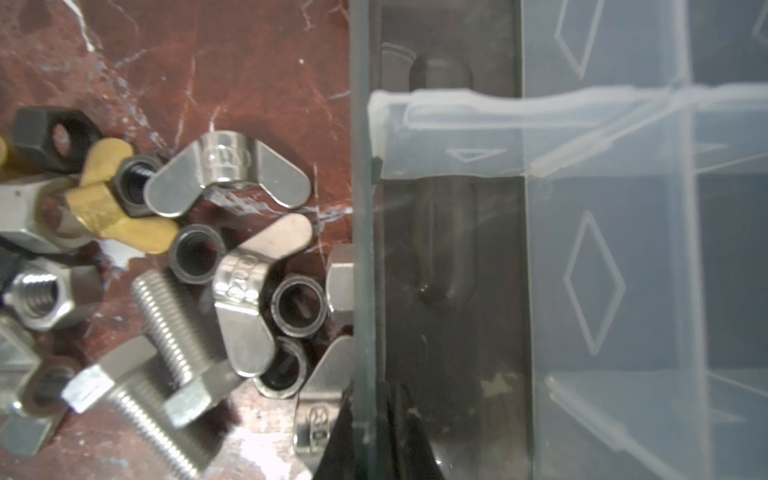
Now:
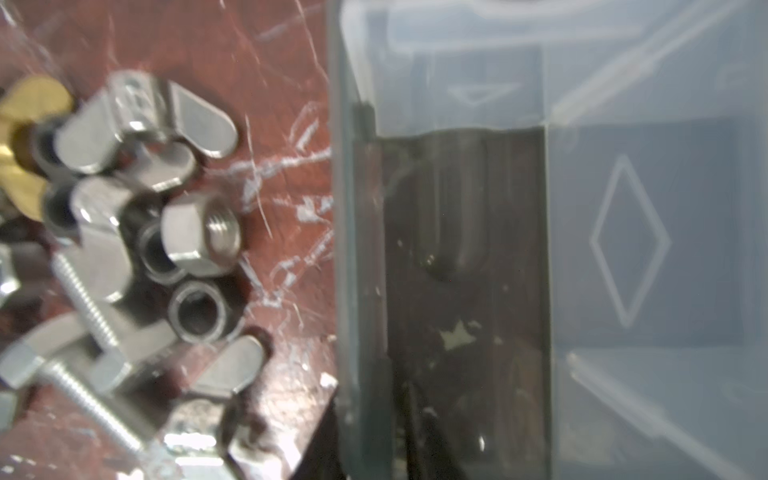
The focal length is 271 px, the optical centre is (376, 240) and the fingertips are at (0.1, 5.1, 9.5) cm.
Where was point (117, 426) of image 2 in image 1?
[177, 455]
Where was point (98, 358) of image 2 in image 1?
[172, 389]
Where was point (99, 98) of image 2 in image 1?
[190, 151]
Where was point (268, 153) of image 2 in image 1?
[333, 201]
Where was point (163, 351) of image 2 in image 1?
[230, 387]
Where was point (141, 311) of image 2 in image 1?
[212, 345]
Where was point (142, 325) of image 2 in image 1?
[214, 359]
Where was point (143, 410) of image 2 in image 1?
[200, 438]
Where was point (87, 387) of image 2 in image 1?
[151, 415]
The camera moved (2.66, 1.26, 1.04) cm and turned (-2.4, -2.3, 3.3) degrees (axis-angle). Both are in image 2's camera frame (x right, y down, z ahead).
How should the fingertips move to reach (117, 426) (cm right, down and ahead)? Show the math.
Same point in image 1: (177, 455)
Lens distortion: small
With the camera's turn undone = (177, 455) rotated by (2.4, 2.3, -3.3) degrees = (211, 442)
Disparity in x = 211 − 117 = 94 px
Pixels from centre = 211 − 376 = -165 px
Depth = (focal length × move right − pixels from centre × move ahead) / disparity = (271 × 2.66 − (-165) × 1.04) / 94 = (720.86 − (-171.6)) / 94 = 892.46 / 94 = 9.5 cm
Right of the camera ≈ -9.1 cm
Down from the camera ≈ 6.1 cm
From the fingertips = (right, down, depth) − fingertips = (-9.1, 6.1, 9.5) − (0.1, 5.1, 9.5) = (-9.2, 1.0, 0.0) cm
Between the fingers? no
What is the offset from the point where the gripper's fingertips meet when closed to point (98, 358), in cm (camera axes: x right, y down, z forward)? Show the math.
Same point in image 1: (172, 389)
Lens distortion: small
With the camera's turn undone = (172, 389) rotated by (2.4, 2.3, -3.3) degrees = (201, 381)
Disparity in x = 201 − 98 = 103 px
Pixels from centre = 201 − 376 = -175 px
Depth = (focal length × move right − pixels from centre × move ahead) / disparity = (271 × 2.66 − (-175) × 1.04) / 103 = (720.86 − (-182)) / 103 = 902.86 / 103 = 8.8 cm
Right of the camera ≈ -9.1 cm
Down from the camera ≈ 3.6 cm
From the fingertips = (right, down, depth) − fingertips = (-9.1, 3.6, 8.8) − (0.1, 5.1, 9.5) = (-9.2, -1.5, -0.7) cm
Between the fingers? no
